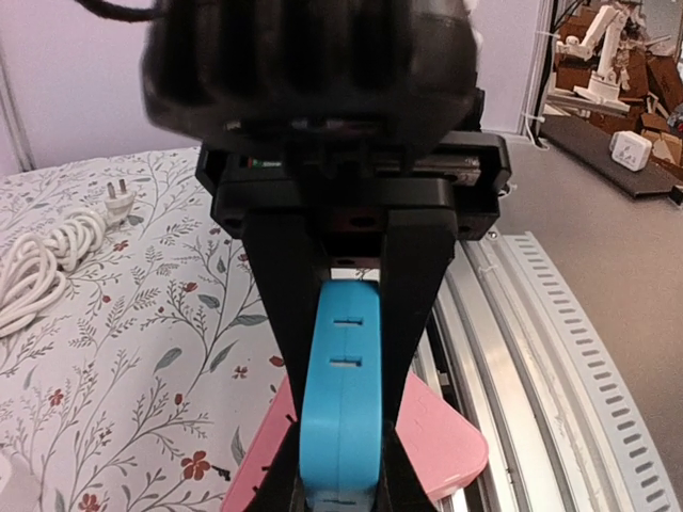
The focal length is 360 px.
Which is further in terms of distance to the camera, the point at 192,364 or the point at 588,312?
the point at 588,312

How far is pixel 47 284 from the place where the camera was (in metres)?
0.257

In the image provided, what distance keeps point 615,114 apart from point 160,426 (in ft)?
4.349

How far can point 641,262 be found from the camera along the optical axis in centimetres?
30.8

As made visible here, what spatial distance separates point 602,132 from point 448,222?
82.7 cm

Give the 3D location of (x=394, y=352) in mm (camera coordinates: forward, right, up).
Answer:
(99, 16, -29)

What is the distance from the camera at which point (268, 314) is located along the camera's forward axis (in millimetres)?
101

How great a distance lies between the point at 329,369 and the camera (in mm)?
77

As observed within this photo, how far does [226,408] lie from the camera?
20.3 cm

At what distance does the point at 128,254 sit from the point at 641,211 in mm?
654

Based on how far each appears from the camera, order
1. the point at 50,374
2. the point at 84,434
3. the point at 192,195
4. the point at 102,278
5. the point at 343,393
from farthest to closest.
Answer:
1. the point at 192,195
2. the point at 102,278
3. the point at 50,374
4. the point at 84,434
5. the point at 343,393

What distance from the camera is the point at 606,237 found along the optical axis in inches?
13.59

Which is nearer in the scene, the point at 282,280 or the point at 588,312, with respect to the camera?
the point at 282,280

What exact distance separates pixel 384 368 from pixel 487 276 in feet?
0.750

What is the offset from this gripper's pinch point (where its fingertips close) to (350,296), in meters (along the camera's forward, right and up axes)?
(0.003, 0.003, 0.041)

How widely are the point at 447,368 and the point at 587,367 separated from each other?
11.0 cm

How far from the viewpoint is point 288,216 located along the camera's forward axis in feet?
0.325

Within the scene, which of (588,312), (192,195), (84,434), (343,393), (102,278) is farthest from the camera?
(192,195)

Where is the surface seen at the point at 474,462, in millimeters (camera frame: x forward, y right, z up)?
(147, 66, -102)

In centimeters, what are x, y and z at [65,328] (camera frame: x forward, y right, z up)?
(24.2, -22.9, -6.5)

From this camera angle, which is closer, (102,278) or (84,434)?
(84,434)

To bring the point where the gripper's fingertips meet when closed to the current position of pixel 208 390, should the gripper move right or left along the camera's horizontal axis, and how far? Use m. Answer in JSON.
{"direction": "left", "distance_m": 0.083}

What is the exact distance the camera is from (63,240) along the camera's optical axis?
279mm

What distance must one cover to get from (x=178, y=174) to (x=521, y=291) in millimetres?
437

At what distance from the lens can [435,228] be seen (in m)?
0.095

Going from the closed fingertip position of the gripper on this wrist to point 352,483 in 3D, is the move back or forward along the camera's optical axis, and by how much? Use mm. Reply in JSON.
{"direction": "back", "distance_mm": 28}

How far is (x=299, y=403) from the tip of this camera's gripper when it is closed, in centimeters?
1.7
